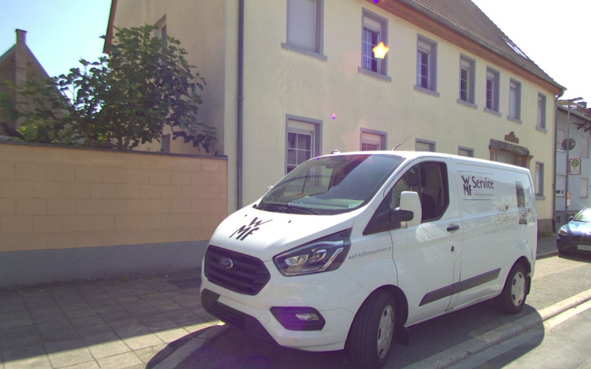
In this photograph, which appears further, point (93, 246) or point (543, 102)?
point (543, 102)

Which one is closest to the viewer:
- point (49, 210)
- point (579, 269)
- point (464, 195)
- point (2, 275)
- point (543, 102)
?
point (464, 195)

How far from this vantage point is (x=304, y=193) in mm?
4539

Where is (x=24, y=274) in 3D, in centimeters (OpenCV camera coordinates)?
(-390, 126, 578)

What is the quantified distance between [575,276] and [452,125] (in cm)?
640

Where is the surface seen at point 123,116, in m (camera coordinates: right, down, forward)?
(-2.74, -1.05, 6.47)

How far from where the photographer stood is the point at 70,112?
7.07m

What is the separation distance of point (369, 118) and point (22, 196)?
772cm

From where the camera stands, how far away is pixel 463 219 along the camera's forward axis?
4.21m

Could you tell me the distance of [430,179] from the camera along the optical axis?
465 cm

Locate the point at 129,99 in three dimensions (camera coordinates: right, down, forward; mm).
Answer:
(-2659, -1299, 6512)

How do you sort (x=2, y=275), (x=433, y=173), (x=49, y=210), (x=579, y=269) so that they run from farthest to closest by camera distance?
(x=579, y=269) > (x=49, y=210) > (x=2, y=275) > (x=433, y=173)

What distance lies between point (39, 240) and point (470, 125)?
12854 mm

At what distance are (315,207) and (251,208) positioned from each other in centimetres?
87

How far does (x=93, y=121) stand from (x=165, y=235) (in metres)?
2.22

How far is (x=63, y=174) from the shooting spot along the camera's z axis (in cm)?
613

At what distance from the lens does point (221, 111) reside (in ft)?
25.9

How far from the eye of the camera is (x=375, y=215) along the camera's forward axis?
3398mm

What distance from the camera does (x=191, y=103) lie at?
786 cm

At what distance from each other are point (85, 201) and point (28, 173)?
2.76 feet

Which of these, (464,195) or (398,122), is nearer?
(464,195)

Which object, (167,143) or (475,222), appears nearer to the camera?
(475,222)

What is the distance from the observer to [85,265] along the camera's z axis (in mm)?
6264
